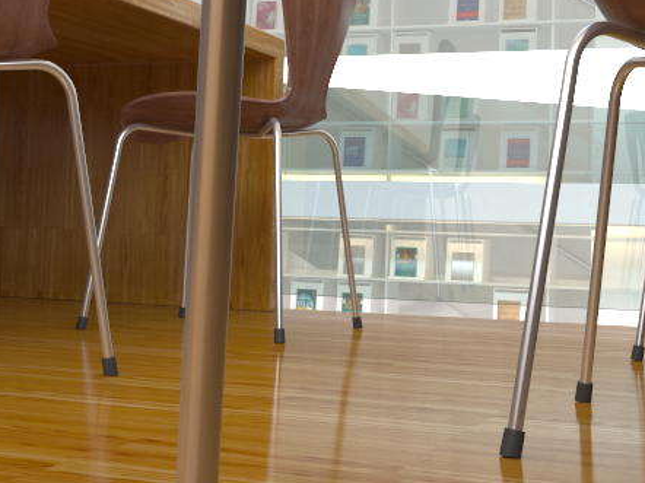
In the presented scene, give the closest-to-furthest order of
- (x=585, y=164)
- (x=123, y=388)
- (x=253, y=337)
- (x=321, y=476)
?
(x=321, y=476), (x=123, y=388), (x=253, y=337), (x=585, y=164)

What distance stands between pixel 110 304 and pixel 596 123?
3.73ft

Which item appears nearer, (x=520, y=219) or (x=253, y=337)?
(x=253, y=337)

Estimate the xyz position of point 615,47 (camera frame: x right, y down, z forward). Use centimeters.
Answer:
(62, -41, 279)

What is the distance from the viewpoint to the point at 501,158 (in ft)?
9.34

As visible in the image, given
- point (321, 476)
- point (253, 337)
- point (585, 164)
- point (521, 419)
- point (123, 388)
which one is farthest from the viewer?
point (585, 164)

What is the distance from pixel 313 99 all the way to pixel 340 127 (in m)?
0.66

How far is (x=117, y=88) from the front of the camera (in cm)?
296

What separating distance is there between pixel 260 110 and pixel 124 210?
0.90 meters

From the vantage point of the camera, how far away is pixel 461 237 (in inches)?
113

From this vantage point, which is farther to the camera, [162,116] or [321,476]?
[162,116]

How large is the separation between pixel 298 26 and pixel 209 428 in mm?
1842

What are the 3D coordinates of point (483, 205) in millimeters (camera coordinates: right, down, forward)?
(348, -81, 2855)

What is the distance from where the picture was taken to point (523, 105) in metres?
2.83

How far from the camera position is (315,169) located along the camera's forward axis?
295cm

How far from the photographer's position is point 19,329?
2141 millimetres

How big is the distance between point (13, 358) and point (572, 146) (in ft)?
4.96

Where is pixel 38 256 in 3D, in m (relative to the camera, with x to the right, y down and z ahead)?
(-0.67, 0.04, 3.03)

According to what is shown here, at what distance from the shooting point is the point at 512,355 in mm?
2002

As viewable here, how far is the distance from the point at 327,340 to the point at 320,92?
46 cm

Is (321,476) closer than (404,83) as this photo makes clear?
Yes

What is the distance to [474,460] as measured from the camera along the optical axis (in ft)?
3.44

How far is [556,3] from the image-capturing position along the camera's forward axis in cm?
282
